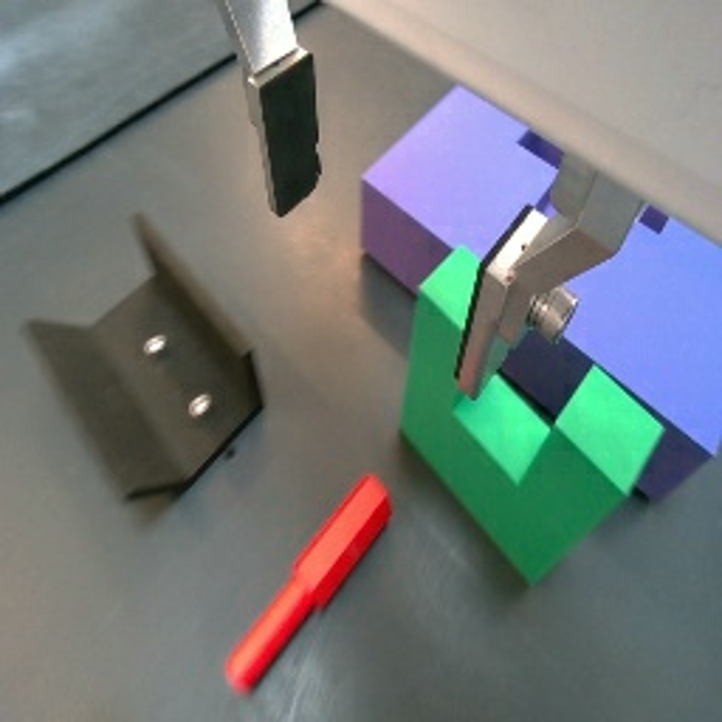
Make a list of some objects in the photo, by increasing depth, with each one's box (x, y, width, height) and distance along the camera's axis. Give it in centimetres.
1. green U-shaped block: [400, 248, 263, 336], 19.2 cm
2. red plastic peg: [226, 474, 166, 220], 23.1 cm
3. purple block: [364, 87, 358, 412], 24.5 cm
4. black metal bracket: [28, 217, 234, 282], 28.1 cm

